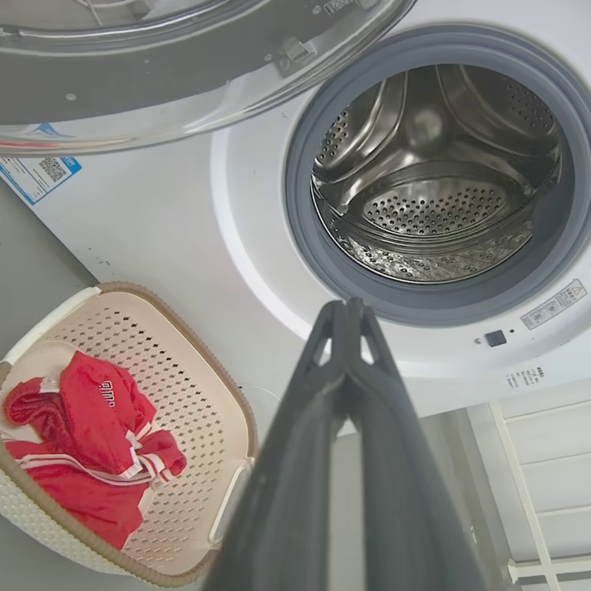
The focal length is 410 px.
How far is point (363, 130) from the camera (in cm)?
77.6
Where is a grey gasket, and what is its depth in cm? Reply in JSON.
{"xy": [447, 300], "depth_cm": 54.1}
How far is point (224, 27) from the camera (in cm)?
24.7
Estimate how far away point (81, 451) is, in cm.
42.8
